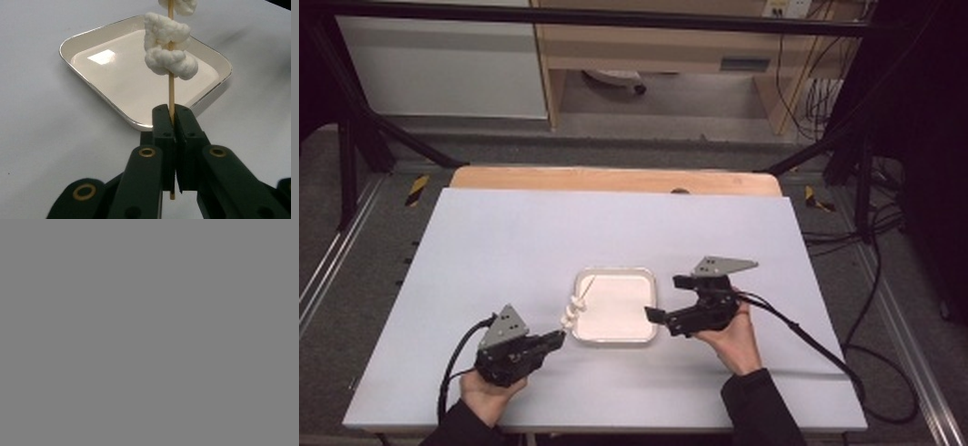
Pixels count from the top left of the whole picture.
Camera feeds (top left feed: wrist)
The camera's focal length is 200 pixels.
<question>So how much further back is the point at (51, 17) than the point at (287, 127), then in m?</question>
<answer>0.078 m.</answer>
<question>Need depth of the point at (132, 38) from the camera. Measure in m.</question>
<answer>0.263 m.</answer>
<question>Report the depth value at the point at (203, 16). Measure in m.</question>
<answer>0.345 m.</answer>
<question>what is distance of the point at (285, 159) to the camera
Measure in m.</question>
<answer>0.172 m.</answer>
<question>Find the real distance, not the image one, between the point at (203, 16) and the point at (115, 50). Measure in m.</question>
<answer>0.195 m.</answer>
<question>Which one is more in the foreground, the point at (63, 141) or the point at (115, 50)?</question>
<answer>The point at (63, 141).</answer>
